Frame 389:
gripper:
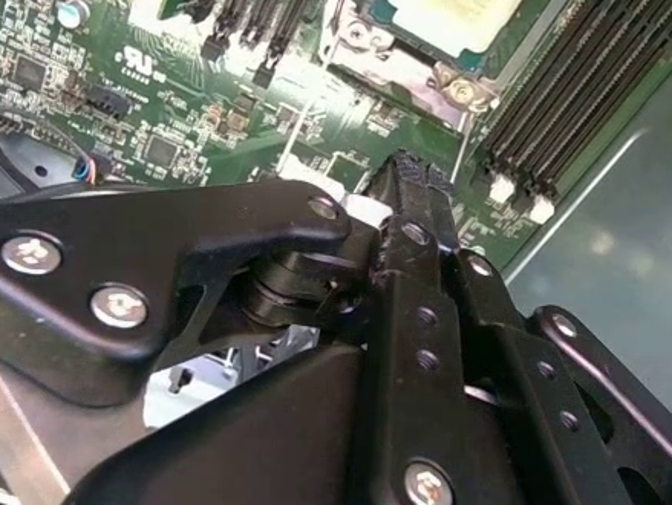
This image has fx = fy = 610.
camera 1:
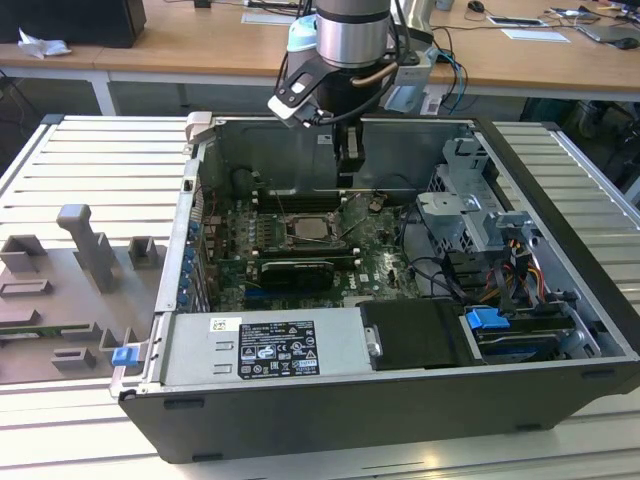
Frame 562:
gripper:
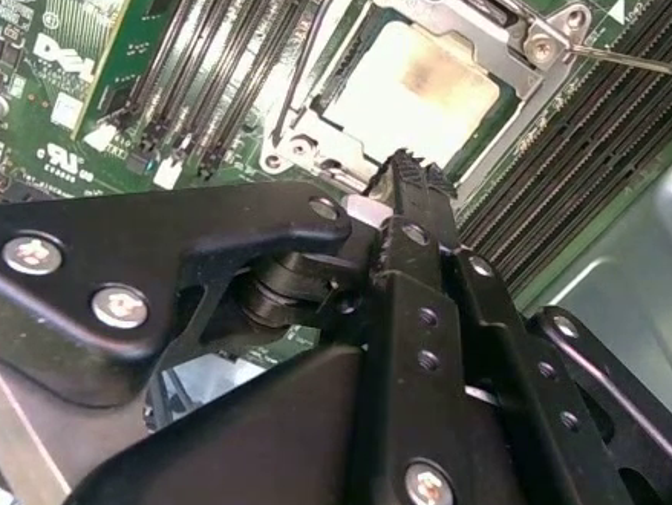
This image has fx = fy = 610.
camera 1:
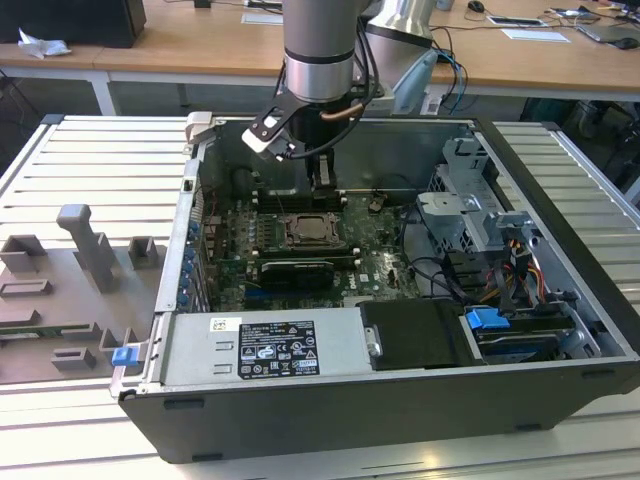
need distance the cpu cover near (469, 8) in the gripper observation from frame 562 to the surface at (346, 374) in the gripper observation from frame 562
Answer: 133 millimeters
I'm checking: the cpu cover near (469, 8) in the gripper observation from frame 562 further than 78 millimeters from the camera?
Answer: yes
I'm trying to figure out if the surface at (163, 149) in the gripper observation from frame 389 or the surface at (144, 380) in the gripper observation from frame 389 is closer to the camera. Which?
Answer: the surface at (144, 380) in the gripper observation from frame 389
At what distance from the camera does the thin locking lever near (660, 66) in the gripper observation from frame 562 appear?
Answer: 182 millimeters
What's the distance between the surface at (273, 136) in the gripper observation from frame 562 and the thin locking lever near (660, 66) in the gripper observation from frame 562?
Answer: 127 millimeters
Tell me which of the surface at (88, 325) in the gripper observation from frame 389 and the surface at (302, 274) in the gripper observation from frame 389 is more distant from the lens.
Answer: the surface at (302, 274) in the gripper observation from frame 389
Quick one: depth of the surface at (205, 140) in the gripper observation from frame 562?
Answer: 208 millimeters
